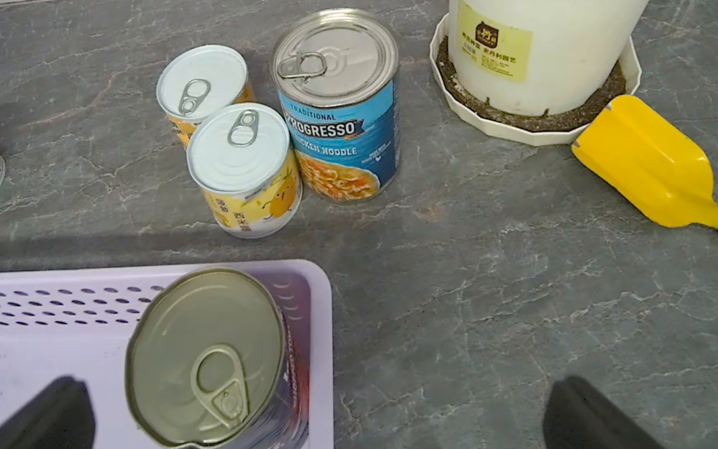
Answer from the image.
measured depth of the point at (340, 384): 12.8 in.
the point at (712, 188) distance from lens: 14.2 in.
the point at (448, 313) or the point at (129, 373) nearer camera: The point at (129, 373).
closer to camera (the point at (608, 192) vs the point at (699, 40)): The point at (608, 192).
the point at (432, 315) z-depth: 13.4 in.
